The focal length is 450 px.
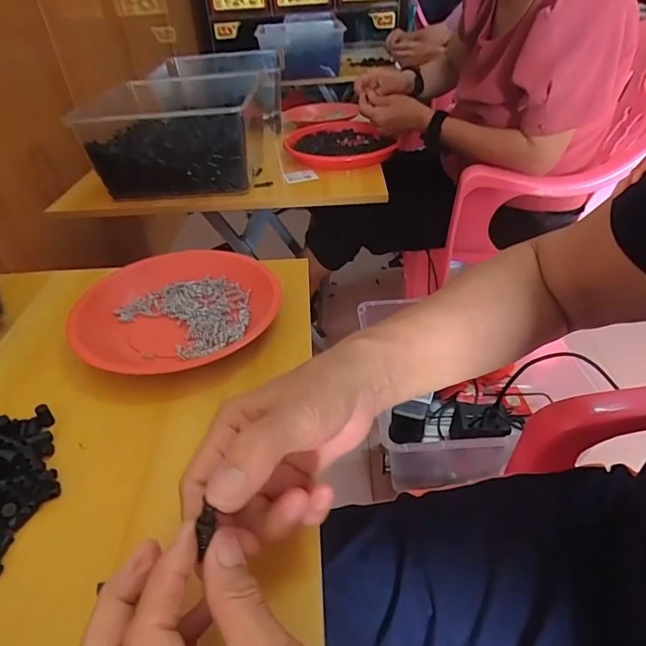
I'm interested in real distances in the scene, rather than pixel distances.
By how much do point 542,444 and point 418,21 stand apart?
2412 mm

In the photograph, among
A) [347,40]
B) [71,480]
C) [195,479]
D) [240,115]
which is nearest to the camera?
[195,479]

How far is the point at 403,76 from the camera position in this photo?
38.03 inches

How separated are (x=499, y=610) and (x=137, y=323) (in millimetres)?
405

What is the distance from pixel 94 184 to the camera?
2.612ft

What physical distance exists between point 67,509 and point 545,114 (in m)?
0.809

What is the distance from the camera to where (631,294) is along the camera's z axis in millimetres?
309

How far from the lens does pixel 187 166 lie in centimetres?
76.2

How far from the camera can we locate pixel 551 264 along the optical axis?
0.353 meters

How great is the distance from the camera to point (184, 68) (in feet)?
4.196

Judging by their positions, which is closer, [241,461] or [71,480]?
[241,461]

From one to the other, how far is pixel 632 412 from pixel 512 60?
2.078 ft

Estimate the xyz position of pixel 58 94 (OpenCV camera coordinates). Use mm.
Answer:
(-649, -561, 1109)

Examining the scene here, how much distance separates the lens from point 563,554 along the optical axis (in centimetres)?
35.9

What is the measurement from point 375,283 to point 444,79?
0.573 metres

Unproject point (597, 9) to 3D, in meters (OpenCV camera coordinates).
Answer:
(0.382, -0.437, 0.630)

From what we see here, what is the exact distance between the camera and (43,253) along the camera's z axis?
1121 mm

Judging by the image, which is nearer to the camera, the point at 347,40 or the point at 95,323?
the point at 95,323

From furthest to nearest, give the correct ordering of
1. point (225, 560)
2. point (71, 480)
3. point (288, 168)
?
1. point (288, 168)
2. point (71, 480)
3. point (225, 560)

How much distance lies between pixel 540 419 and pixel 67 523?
395 millimetres

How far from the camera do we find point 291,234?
1.285 m

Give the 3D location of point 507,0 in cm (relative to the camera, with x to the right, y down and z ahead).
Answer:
(31.2, -54.4, 76.3)

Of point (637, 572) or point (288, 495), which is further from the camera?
point (637, 572)
